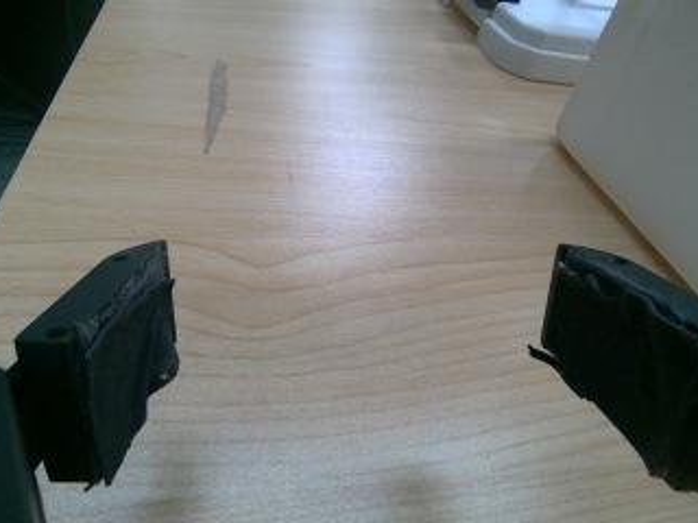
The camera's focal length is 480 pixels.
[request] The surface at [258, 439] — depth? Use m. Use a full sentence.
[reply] The picture puts the surface at [258, 439] at a depth of 0.154 m.
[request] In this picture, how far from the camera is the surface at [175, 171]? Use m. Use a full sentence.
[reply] The estimated depth of the surface at [175, 171] from the camera is 0.245 m.
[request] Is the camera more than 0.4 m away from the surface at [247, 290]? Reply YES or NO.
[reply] NO.
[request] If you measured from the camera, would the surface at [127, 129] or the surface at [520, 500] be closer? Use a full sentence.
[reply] Of the surface at [520, 500] and the surface at [127, 129], the one nearer the lens is the surface at [520, 500].
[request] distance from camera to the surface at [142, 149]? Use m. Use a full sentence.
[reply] Along the camera's viewing axis, the surface at [142, 149] is 0.254 m out.
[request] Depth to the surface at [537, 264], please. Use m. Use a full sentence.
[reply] From the look of it, the surface at [537, 264] is 0.243 m from the camera.
